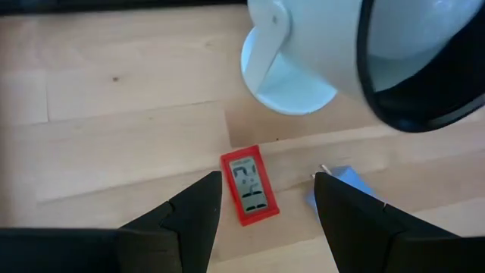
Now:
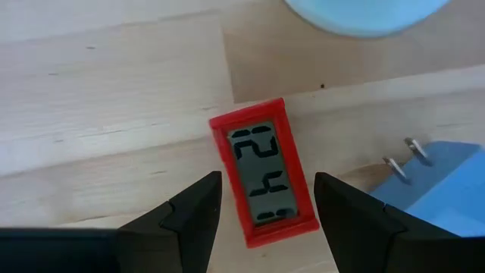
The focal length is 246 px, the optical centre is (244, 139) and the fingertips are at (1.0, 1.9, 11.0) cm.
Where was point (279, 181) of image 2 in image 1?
[257, 188]
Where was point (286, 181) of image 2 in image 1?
[261, 188]
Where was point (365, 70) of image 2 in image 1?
[297, 131]
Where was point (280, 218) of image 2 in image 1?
[258, 209]
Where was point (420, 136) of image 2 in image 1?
[328, 164]
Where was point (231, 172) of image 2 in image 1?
[231, 184]
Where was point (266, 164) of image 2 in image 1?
[250, 180]
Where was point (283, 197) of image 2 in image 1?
[259, 197]
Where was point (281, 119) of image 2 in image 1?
[257, 155]
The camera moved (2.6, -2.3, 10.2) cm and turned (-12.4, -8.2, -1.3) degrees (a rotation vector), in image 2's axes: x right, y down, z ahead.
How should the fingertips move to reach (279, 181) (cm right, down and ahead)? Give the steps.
Match in image 1: (257, 188)
Lens distortion: small
Corrected for the turn = (257, 188) rotated by (12.4, 8.2, 1.3) degrees = (292, 135)
Disparity in y = 135 - 181 = -46 px
Pixels from centre = 135 - 139 = -4 px
Depth = (focal length · move down - pixels from centre · move ahead) / disparity = (246 · (-2.3) - (-4) · 10.2) / (-46) = (-565.8 - (-40.8)) / (-46) = -525 / (-46) = 11.4 cm
Right of the camera = (x - centre x) · depth / focal length = (279 - 244) · 11.4 / 246 = 1.6 cm
Down from the camera = (y - centre y) · depth / focal length = (181 - 139) · 11.4 / 246 = 1.9 cm
Offset = (right, down, depth) - fingertips = (1.6, 1.9, 11.4) - (1.0, 1.9, 11.0) = (0.6, 0.0, 0.4) cm
Between the fingers? yes
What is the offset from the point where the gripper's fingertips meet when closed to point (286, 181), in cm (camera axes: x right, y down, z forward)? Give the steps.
Match in image 1: (261, 188)
Lens distortion: small
Corrected for the turn = (261, 188) rotated by (12.4, 8.2, 1.3) degrees = (296, 135)
Disparity in y = 135 - 181 = -46 px
Pixels from centre = 135 - 139 = -4 px
Depth = (focal length · move down - pixels from centre · move ahead) / disparity = (246 · (-2.3) - (-4) · 10.2) / (-46) = (-565.8 - (-40.8)) / (-46) = -525 / (-46) = 11.4 cm
Right of the camera = (x - centre x) · depth / focal length = (286 - 244) · 11.4 / 246 = 1.9 cm
Down from the camera = (y - centre y) · depth / focal length = (181 - 139) · 11.4 / 246 = 1.9 cm
Offset = (right, down, depth) - fingertips = (1.9, 1.9, 11.4) - (1.0, 1.9, 11.0) = (0.9, 0.0, 0.4) cm
Between the fingers? yes
